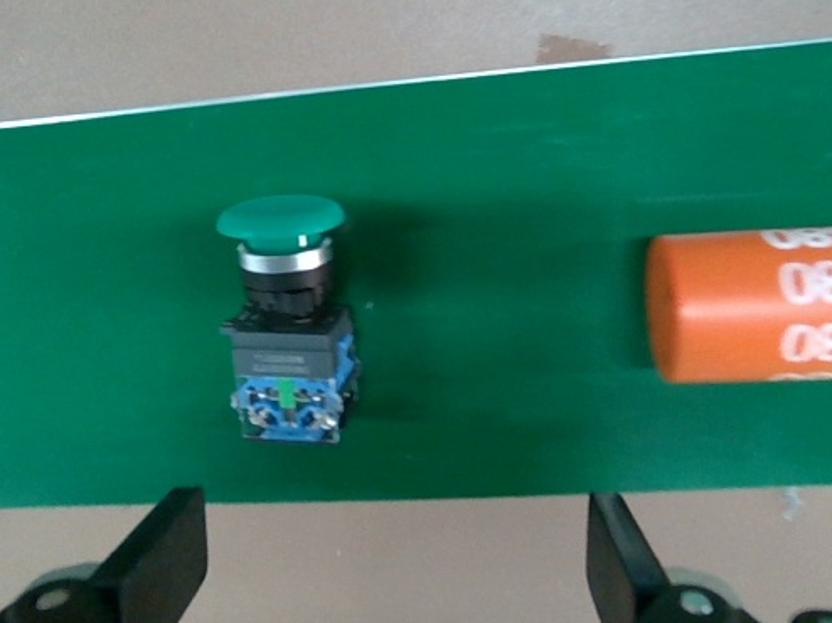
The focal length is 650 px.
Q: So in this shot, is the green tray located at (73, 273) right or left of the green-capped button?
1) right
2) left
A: 2)
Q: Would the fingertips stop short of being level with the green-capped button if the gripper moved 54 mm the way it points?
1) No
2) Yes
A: 1)
